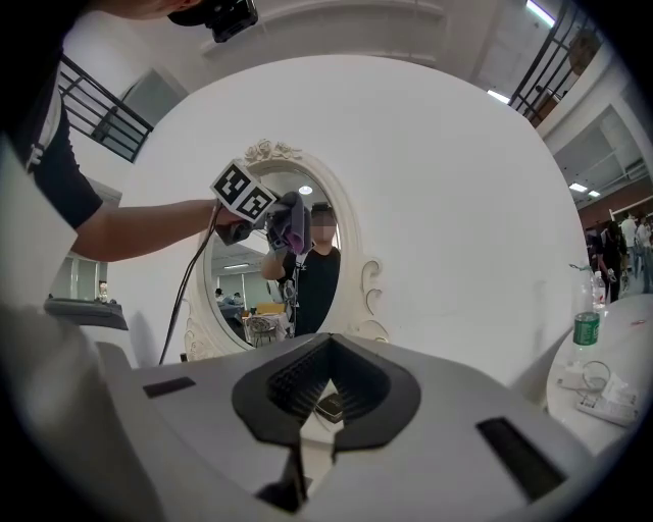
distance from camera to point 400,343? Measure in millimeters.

294 millimeters.

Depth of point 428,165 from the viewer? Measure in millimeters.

Roughly 344 millimeters.

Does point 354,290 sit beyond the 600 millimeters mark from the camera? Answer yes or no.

No.

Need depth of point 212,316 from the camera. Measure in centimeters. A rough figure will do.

Looks like 38 centimeters.

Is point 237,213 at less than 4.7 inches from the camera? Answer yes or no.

No.

